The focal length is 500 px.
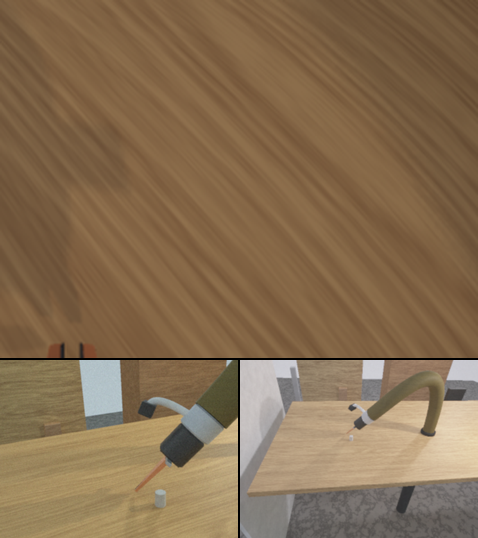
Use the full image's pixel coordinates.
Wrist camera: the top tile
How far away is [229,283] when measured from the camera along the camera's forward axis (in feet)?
0.528

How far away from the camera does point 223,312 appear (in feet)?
0.513

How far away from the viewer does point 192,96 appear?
7.55 inches

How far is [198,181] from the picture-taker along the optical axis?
175mm

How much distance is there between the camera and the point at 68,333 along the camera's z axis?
14.4cm

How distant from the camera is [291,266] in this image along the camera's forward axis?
0.168 metres

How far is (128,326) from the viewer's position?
0.149 meters
